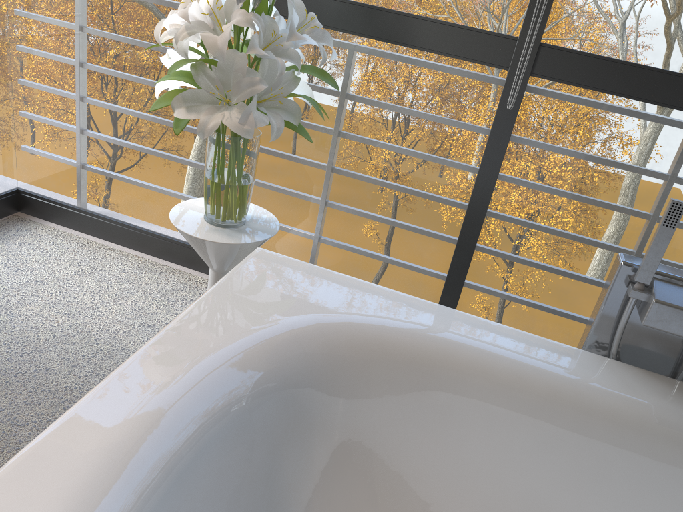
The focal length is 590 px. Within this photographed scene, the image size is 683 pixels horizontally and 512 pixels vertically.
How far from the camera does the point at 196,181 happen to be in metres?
14.9

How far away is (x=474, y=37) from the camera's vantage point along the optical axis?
5.62 ft

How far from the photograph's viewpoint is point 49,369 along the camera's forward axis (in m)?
1.69

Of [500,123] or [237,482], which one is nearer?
[237,482]

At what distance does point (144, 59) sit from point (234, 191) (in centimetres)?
3486

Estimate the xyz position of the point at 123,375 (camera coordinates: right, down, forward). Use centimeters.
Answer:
(-36, 21, 99)

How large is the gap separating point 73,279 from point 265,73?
1.16 meters

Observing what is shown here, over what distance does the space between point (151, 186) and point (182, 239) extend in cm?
74

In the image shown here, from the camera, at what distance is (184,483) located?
0.91 meters

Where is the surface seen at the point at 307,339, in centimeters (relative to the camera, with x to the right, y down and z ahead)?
(-7, 18, 121)

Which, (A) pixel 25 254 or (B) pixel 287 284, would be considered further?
(A) pixel 25 254

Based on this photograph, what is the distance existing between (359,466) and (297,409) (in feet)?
0.66

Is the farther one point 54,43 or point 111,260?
point 54,43

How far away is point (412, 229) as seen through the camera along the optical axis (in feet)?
16.7

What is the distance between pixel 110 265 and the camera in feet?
7.37

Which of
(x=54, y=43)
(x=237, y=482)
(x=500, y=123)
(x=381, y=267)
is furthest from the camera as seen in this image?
(x=381, y=267)

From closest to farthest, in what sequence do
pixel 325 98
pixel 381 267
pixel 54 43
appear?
1. pixel 325 98
2. pixel 54 43
3. pixel 381 267

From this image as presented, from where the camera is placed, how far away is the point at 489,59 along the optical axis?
1721 millimetres

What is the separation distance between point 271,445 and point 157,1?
19.1ft

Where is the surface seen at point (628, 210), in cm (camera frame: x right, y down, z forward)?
(219, -30, 451)

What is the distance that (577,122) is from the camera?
101 feet

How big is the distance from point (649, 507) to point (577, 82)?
1.11m

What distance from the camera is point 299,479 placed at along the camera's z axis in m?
1.18
